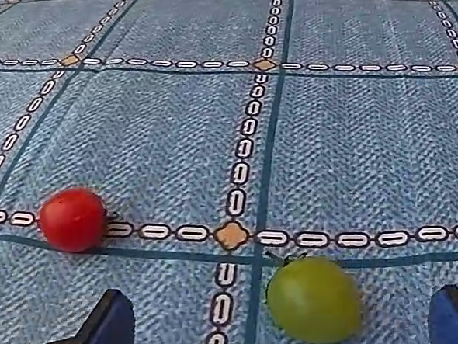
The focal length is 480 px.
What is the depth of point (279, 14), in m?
0.340
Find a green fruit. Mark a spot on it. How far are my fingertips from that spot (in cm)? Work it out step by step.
Where the fingertips would meet: at (285, 299), depth ≈ 12.9 cm
Green fruit: at (314, 298), depth ≈ 14.5 cm
Ahead = object depth − fingertip depth = 14.5 − 12.9 = 1.6 cm
Right of the fingertips ≈ 0.9 cm
Down from the fingertips ≈ 0.4 cm
Straight-line distance = √(ahead² + right² + down²) = √(1.6² + 0.9² + 0.4²) = 1.9 cm
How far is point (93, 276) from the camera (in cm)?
17.3
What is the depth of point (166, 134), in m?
0.230
